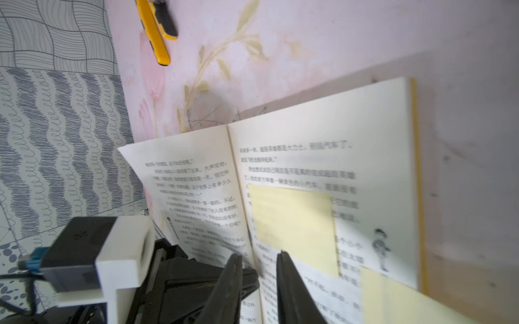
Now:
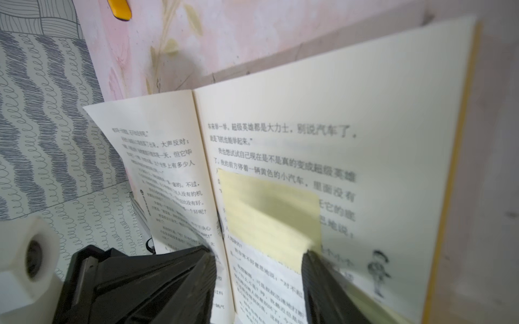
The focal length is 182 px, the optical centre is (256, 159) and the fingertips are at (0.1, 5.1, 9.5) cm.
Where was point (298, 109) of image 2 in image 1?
[308, 133]
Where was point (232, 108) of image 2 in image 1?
[259, 136]
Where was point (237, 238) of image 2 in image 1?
[265, 244]
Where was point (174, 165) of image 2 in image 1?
[214, 185]
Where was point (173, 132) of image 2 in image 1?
[215, 158]
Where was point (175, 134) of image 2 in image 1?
[216, 159]
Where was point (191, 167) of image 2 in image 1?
[228, 184]
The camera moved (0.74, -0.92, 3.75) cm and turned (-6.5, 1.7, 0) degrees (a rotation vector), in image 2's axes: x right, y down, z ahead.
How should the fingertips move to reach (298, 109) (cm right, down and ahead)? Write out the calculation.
Same point in image 1: (308, 133)
Lens distortion: small
Without the rotation = (308, 133) rotated by (6.5, -1.7, 0) degrees = (303, 112)
Parallax in x = 303 − 298 = 5 px, too small to triangulate
Estimated depth ≈ 7.7 cm
Right of the camera = (x − centre x) × depth / focal length = (298 − 256) × 7.7 / 182 = 1.8 cm
Down from the camera = (y − centre y) × depth / focal length = (109 − 159) × 7.7 / 182 = -2.1 cm
Offset = (right, down, depth) − fingertips = (1.8, -2.1, 7.7) − (0.1, 5.1, 9.5) = (1.7, -7.2, -1.8) cm
Would closing now pinch that exact spot? no
